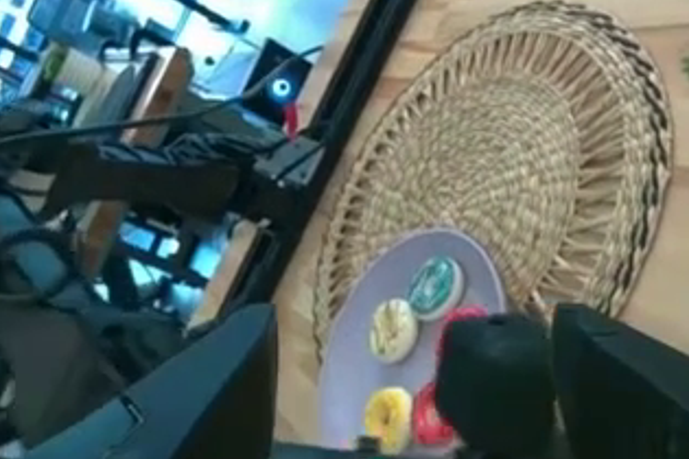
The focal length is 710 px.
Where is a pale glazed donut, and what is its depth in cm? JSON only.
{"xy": [392, 322], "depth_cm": 54.7}
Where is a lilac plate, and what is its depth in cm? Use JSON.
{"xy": [357, 374], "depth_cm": 57.6}
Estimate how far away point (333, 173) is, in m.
0.778
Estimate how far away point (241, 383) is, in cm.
8.2
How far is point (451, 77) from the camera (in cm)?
66.3
